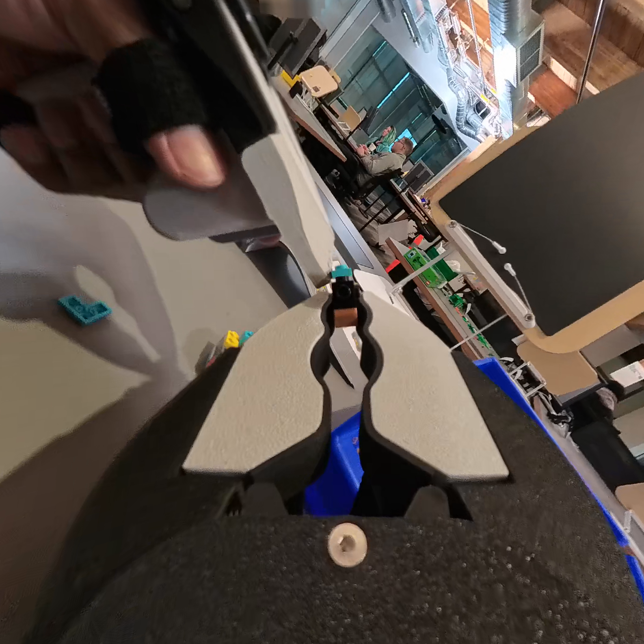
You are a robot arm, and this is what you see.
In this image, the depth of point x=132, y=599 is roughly 4.7cm.
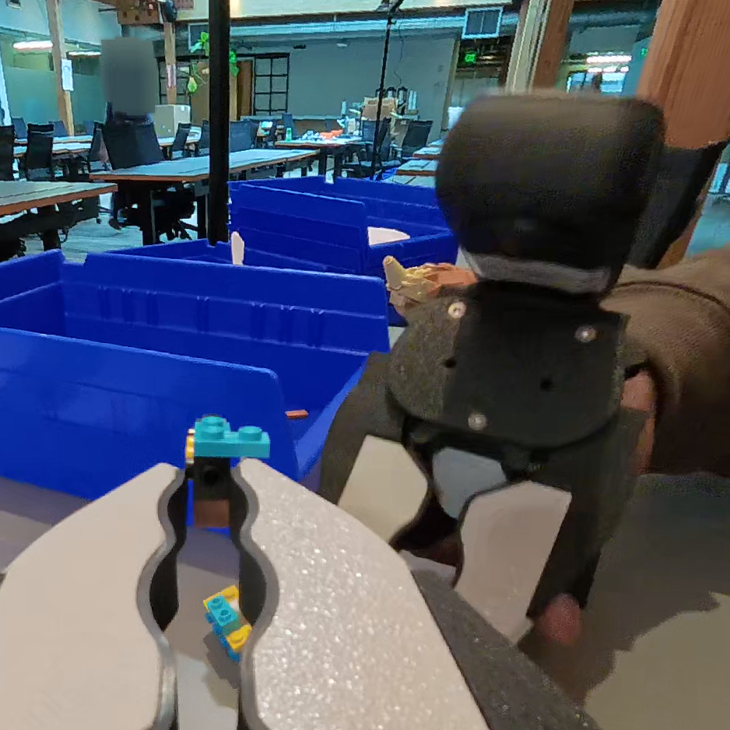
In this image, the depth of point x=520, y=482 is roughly 21.1cm.
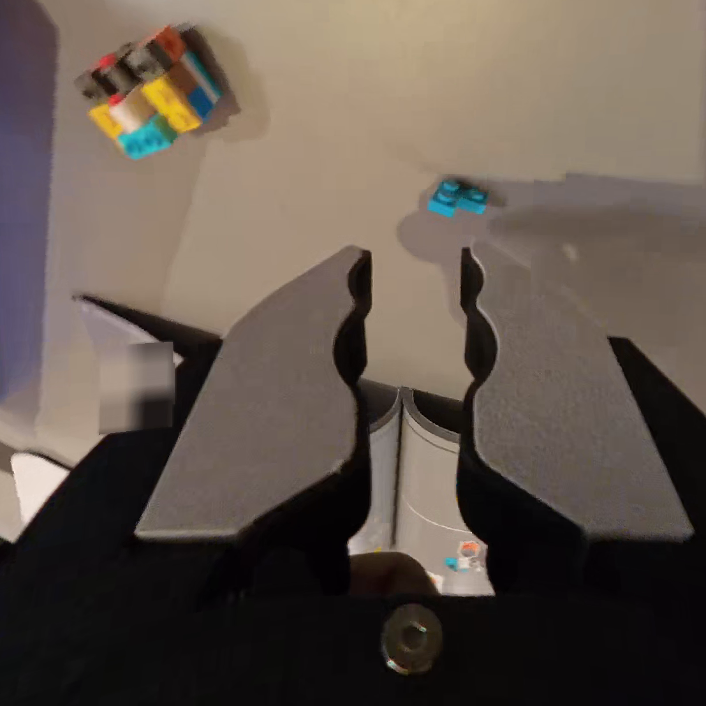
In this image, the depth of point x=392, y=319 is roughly 20.5cm.
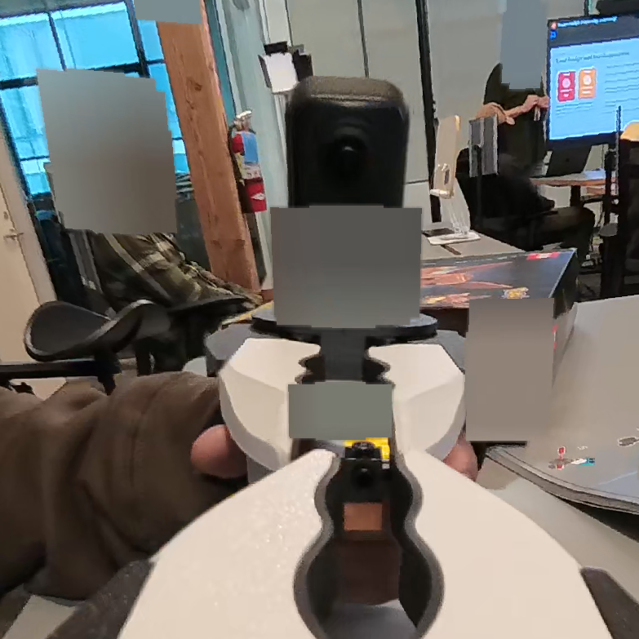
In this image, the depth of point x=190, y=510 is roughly 31.2cm.
